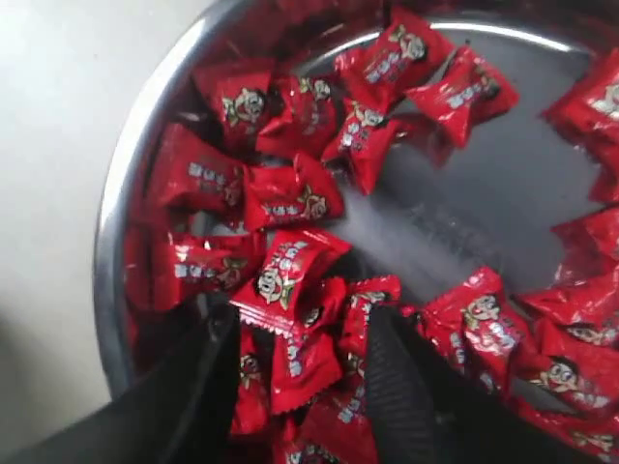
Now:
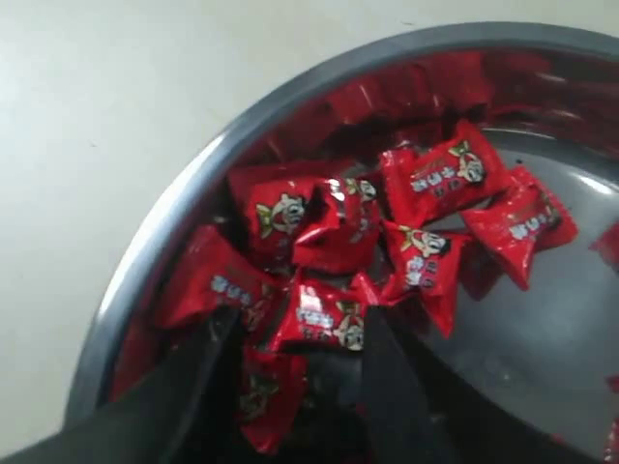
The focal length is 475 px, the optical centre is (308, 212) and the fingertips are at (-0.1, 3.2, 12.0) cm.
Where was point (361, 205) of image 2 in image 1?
[314, 102]
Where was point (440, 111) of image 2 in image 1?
[381, 1]
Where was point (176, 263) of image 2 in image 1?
[156, 156]
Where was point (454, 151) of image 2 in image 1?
[393, 36]
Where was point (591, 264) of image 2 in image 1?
[535, 128]
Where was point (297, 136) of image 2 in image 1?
[252, 34]
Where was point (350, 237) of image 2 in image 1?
[303, 130]
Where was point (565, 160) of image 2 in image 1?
[515, 38]
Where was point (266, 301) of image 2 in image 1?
[240, 180]
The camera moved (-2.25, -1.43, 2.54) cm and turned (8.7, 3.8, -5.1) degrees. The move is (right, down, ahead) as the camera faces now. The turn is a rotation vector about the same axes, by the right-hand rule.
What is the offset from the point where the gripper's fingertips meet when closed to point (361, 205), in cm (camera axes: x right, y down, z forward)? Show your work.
Match in image 1: (314, 102)
Lens distortion: small
Without the rotation = (314, 102) rotated by (-8.7, -3.8, 5.1) degrees = (289, 175)
Disparity in x = 289 - 361 = -72 px
Pixels from centre = 289 - 308 = -19 px
Depth = (focal length * move right - pixels from centre * move ahead) / disparity = (475 * (-2.25) - (-19) * 2.54) / (-72) = (-1068.75 - (-48.26)) / (-72) = -1020.49 / (-72) = 14.2 cm
Right of the camera = (x - centre x) * depth / focal length = (361 - 308) * 14.2 / 475 = 1.6 cm
Down from the camera = (y - centre y) * depth / focal length = (205 - 212) * 14.2 / 475 = -0.2 cm
Offset = (right, down, depth) - fingertips = (1.6, -0.2, 14.2) - (-0.1, 3.2, 12.0) = (1.7, -3.4, 2.2) cm
Is that point where the fingertips would close? no
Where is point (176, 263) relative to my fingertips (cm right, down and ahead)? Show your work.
Match in image 1: (156, 156)
Lens distortion: small
Without the rotation = (156, 156) rotated by (-8.7, -3.8, 5.1) degrees = (124, 213)
Disparity in x = 124 - 176 = -52 px
Pixels from centre = 124 - 308 = -184 px
Depth = (focal length * move right - pixels from centre * move ahead) / disparity = (475 * (-2.25) - (-184) * 2.54) / (-52) = (-1068.75 - (-467.36)) / (-52) = -601.39 / (-52) = 11.6 cm
Right of the camera = (x - centre x) * depth / focal length = (176 - 308) * 11.6 / 475 = -3.2 cm
Down from the camera = (y - centre y) * depth / focal length = (263 - 212) * 11.6 / 475 = 1.2 cm
Offset = (right, down, depth) - fingertips = (-3.2, 1.2, 11.6) - (-0.1, 3.2, 12.0) = (-3.1, -2.0, -0.4) cm
Is that point where the fingertips would close? no
